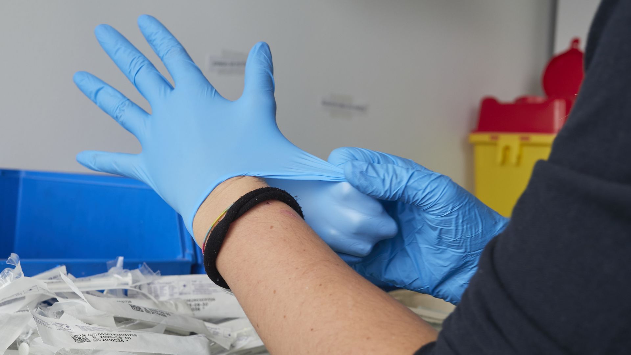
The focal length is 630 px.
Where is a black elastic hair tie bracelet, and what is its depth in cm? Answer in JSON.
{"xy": [234, 215], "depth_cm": 37.7}
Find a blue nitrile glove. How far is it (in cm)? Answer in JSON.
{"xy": [194, 123], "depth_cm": 46.9}
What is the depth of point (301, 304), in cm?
33.2
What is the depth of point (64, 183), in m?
0.678
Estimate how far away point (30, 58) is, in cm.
67.9
